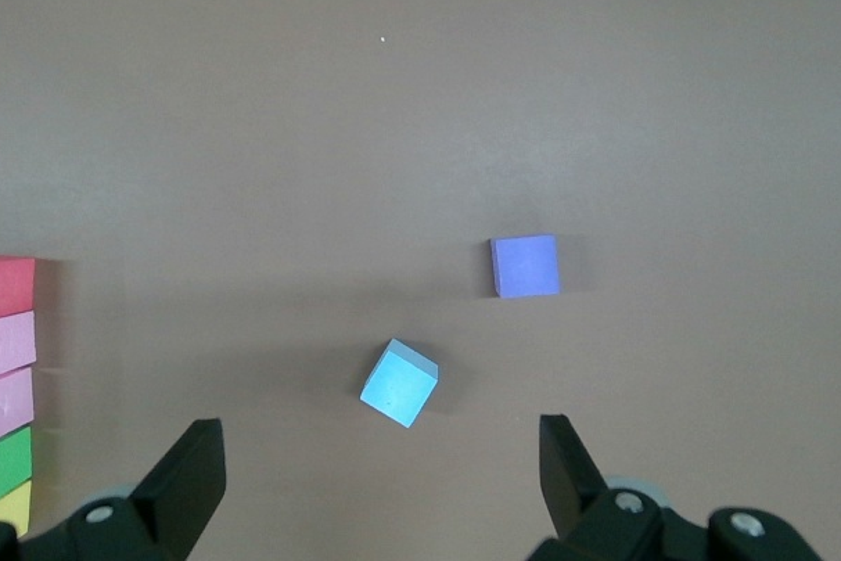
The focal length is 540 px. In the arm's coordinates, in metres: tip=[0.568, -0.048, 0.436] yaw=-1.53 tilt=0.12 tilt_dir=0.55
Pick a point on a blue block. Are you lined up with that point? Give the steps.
Blue block: at (401, 384)
Going straight down, the gripper lands at: (427, 278)
Offset right in the image ≈ -0.026 m
Offset up in the image ≈ -0.103 m
Image right, in the arm's axes = (cos(yaw), sin(yaw)) = (cos(-1.53), sin(-1.53)) = (0.041, -0.999)
Image up, in the arm's axes = (-sin(yaw), cos(yaw)) = (0.999, 0.041)
Move = offset right * image right + offset up * image up = -0.026 * (0.041, -0.999) + (-0.103) * (0.999, 0.041) = (-0.104, 0.022) m
Target = tip + move = (0.568, -0.048) + (-0.104, 0.022) = (0.464, -0.026) m
Length of the move = sqrt((-0.104)^2 + 0.022^2) = 0.106 m
Lined up (within 0.02 m)? 0.106 >= 0.02, so no
